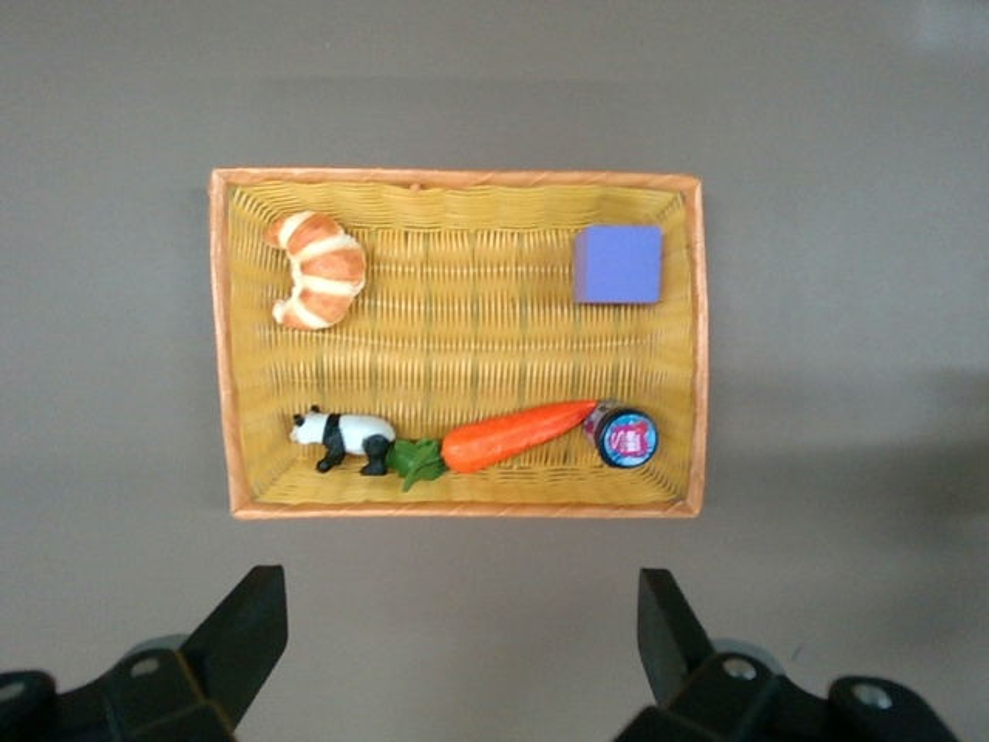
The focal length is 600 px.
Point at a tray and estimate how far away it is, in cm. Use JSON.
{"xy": [465, 328], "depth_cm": 54.5}
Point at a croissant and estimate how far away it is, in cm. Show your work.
Pixel: (328, 258)
Edges: (311, 211), (323, 327)
Apparent size = √((323 - 311)² + (327 - 211)²) = 117 px
Real size ≈ 9.5 cm
Depth = focal length × real size / apparent size = 600 × 9.5 / 117 = 48.7 cm
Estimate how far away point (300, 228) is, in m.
0.487
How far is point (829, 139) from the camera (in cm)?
54.8
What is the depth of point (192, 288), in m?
0.535
